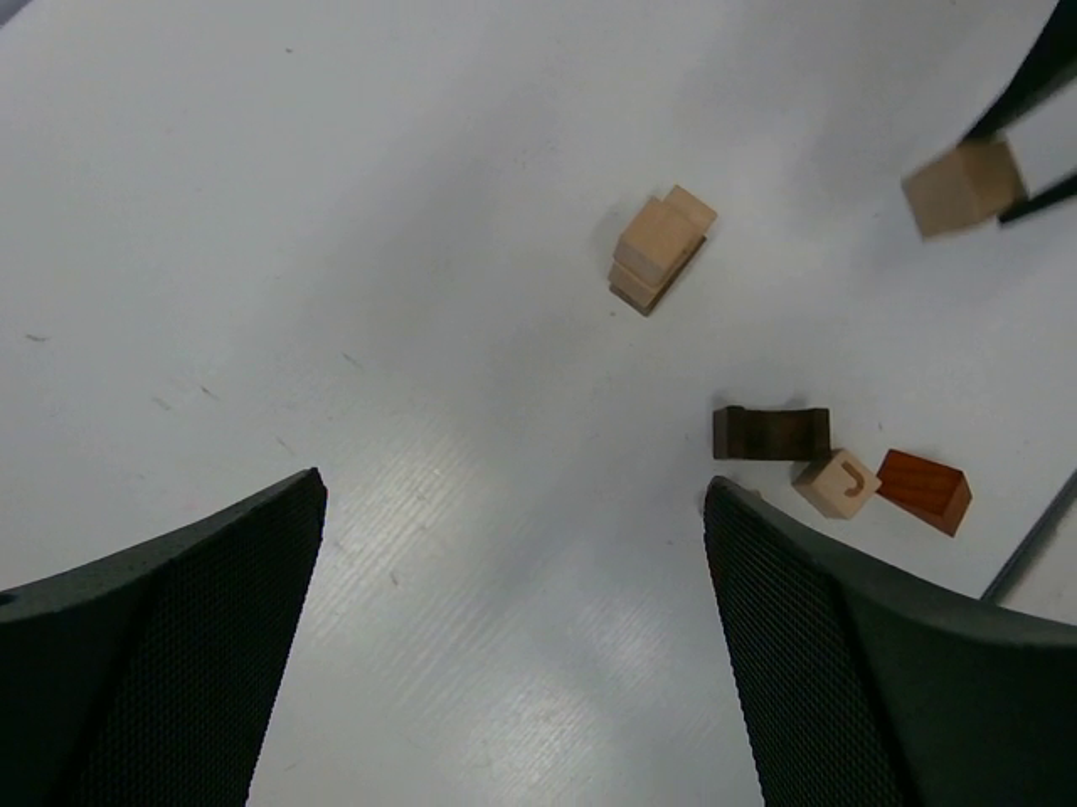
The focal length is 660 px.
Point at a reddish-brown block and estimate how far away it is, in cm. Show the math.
Position in the image: (929, 488)
Edges: (882, 467), (966, 509)
Span in pixels = √((966 - 882)² + (509 - 467)²) = 94 px
True span ≈ 5.2 cm
Distance from the camera = focal length · true span / span in pixels = 660 · 5.2 / 94 = 36.5 cm
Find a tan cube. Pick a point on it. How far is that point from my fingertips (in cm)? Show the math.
Where the fingertips would meet: pixel (509, 486), depth ≈ 14.9 cm
Tan cube: pixel (838, 483), depth ≈ 36.9 cm
Ahead = object depth - fingertip depth = 36.9 - 14.9 = 22.0 cm
Right of the fingertips ≈ 17.6 cm
Down from the fingertips ≈ 2.5 cm
Straight-line distance = √(ahead² + right² + down²) = √(22.0² + 17.6² + 2.5²) = 28.3 cm
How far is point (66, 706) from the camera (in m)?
0.07
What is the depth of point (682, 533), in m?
0.39
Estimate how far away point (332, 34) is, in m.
0.42
